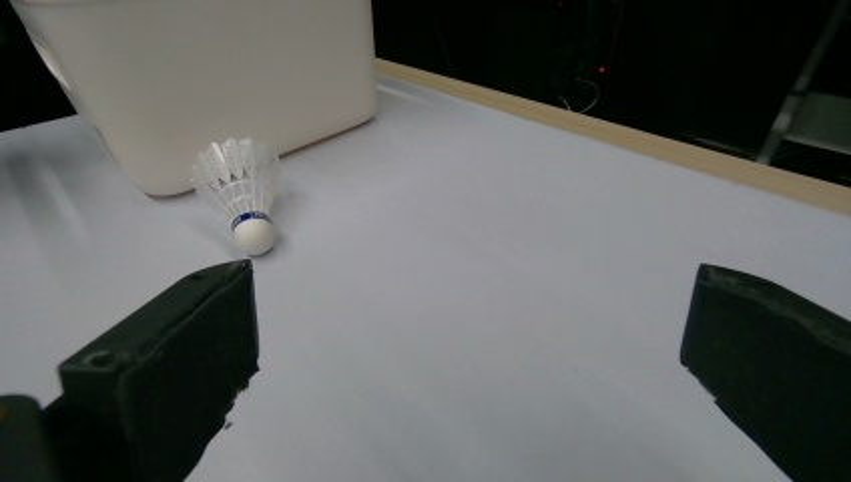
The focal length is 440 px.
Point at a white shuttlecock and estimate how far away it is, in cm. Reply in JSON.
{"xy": [235, 169], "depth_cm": 30.4}
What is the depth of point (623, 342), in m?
0.227
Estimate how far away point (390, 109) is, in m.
0.486
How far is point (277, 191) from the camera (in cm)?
36.5
